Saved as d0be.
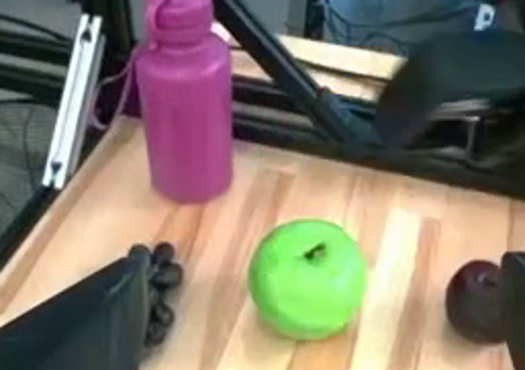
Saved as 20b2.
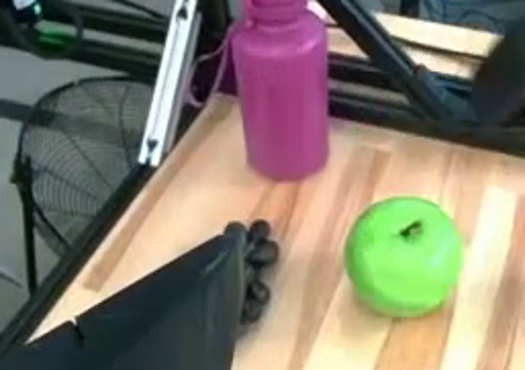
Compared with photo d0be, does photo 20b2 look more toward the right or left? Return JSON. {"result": "left"}
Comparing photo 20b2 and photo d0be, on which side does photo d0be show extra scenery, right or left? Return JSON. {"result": "right"}
